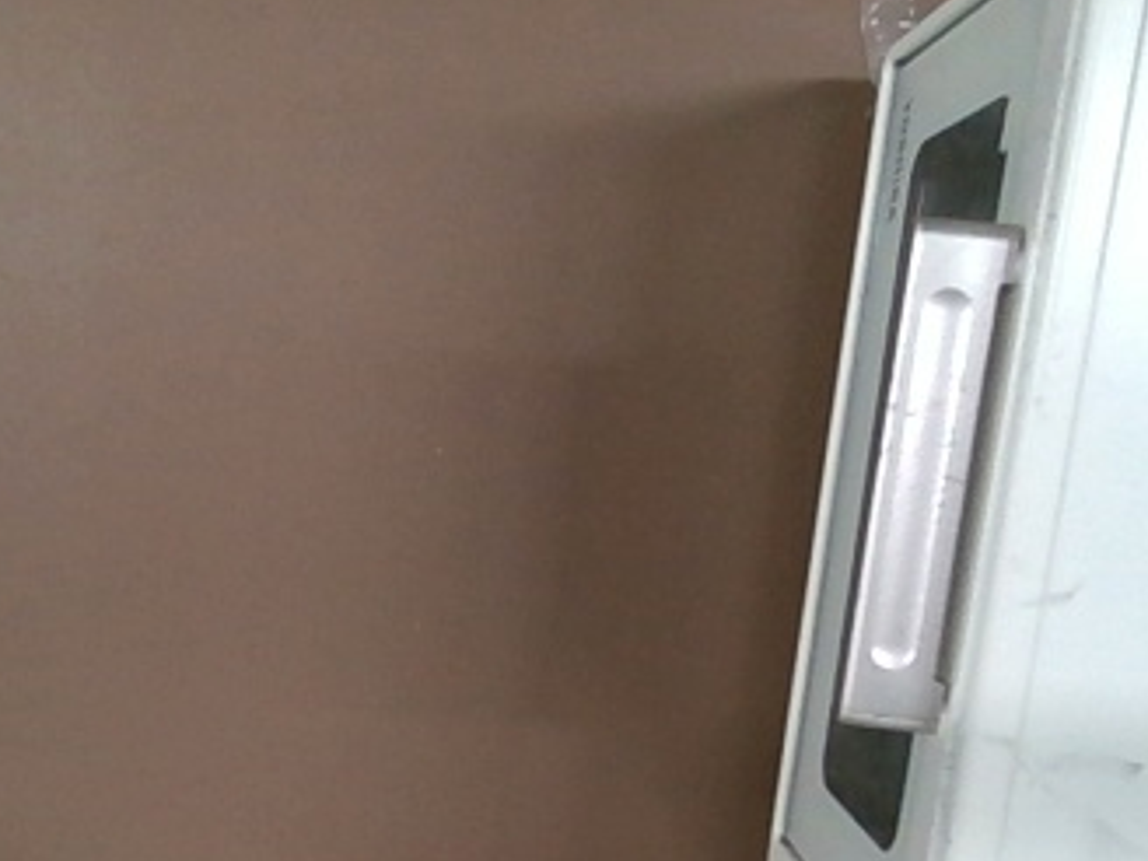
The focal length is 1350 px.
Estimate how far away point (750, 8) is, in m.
0.51
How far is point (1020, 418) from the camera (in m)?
0.33
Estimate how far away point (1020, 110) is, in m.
0.36
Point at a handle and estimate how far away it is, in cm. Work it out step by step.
Pixel: (964, 264)
Endpoints: (885, 725), (967, 224)
Span in pixels = √((967 − 885)² + (725 − 224)²) = 508 px
Real span ≈ 13.1 cm
Depth = focal length × real span ÷ span in pixels = 1350 × 13.1 ÷ 508 = 34.8 cm
